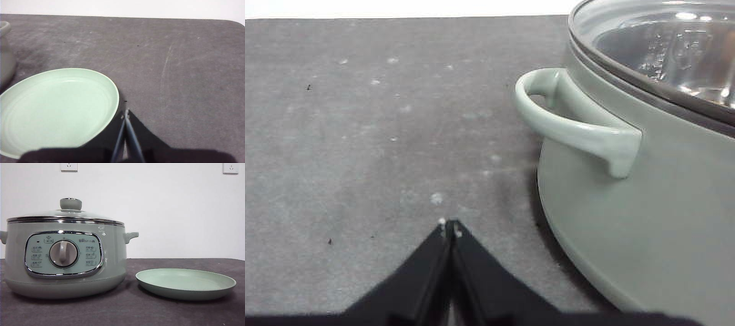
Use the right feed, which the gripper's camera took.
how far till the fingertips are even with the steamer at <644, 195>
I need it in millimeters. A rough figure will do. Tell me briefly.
50 mm.
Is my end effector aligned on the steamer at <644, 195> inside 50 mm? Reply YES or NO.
NO
